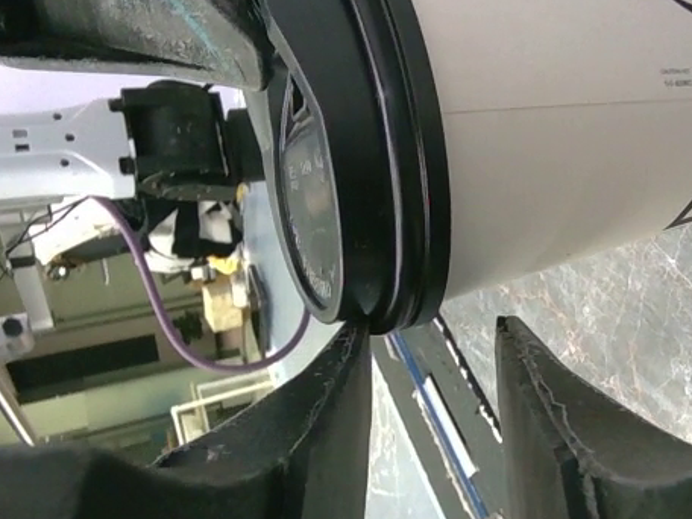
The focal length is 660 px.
Is the arm lined up on the black lid at (357,170), give or take 3 centimeters?
No
Let me know the depth of the black lid at (357,170). Answer in a sentence.
Measured from the camera, the black lid at (357,170) is 11 centimeters away.
